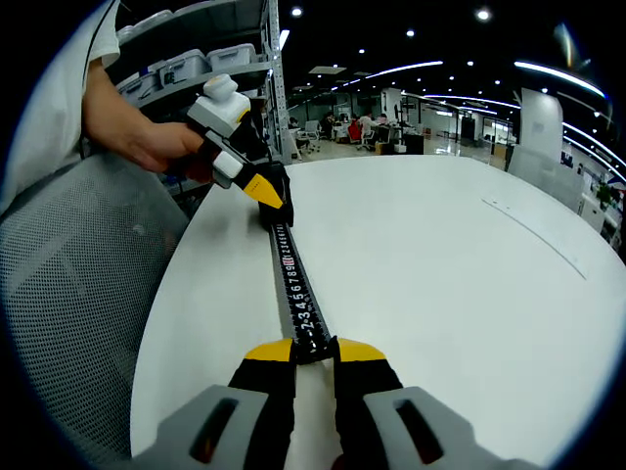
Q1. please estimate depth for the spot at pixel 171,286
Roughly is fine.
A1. 20 centimetres

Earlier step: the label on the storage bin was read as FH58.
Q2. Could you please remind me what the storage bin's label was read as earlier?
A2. It was read as FH58.

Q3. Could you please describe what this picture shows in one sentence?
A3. A gripper with yellow-tipped jaws holds the end of a black tape measure stretched across a white table, while a person's hand holds another yellow-tipped device at the far end, with shelves and an office space behind.

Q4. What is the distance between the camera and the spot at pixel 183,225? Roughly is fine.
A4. 33 centimetres

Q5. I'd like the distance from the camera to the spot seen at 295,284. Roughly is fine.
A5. 17 centimetres

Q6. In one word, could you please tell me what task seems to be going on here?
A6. Measuring

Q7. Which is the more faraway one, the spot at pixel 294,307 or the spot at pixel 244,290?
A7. the spot at pixel 244,290

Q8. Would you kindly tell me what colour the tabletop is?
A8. The tabletop is white.

